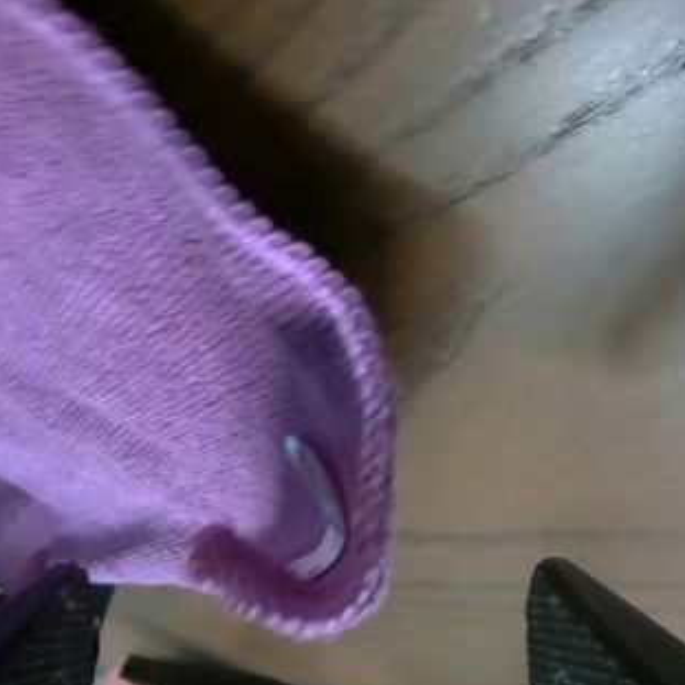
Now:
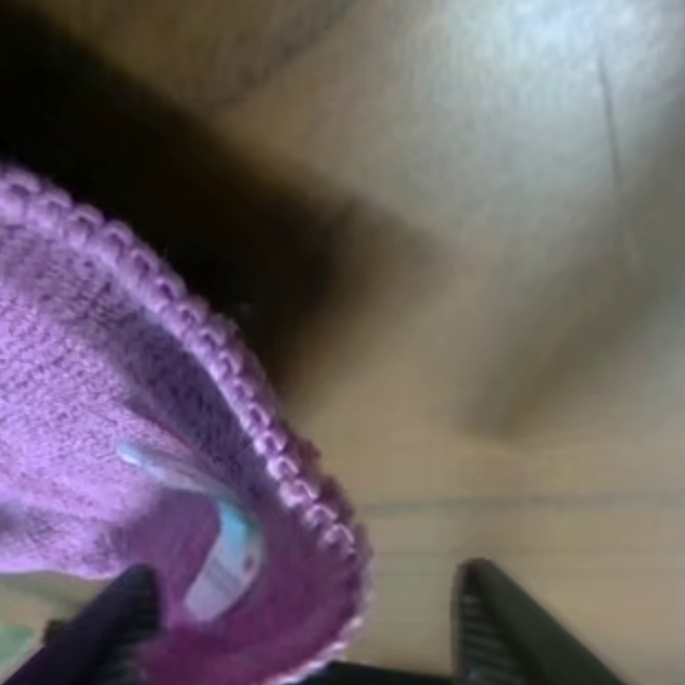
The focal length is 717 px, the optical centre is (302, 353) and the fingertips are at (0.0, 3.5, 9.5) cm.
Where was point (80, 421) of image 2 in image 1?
[249, 439]
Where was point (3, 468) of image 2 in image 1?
[165, 480]
